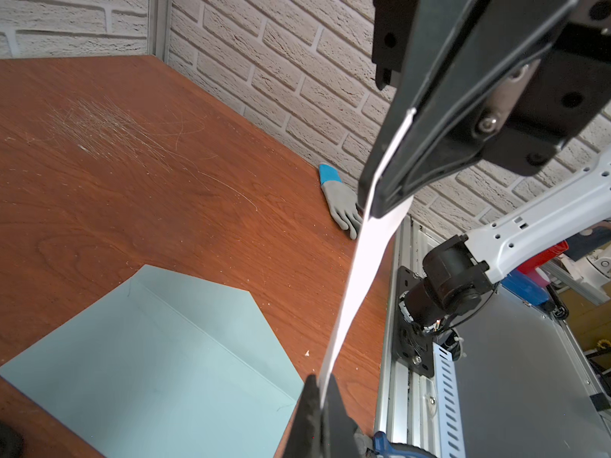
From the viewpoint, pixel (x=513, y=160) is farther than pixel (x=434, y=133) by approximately 0.038 m.
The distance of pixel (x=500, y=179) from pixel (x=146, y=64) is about 0.846 m.
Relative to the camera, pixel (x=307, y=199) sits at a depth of 0.544 m.
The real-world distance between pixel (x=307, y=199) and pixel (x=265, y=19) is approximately 0.382 m.
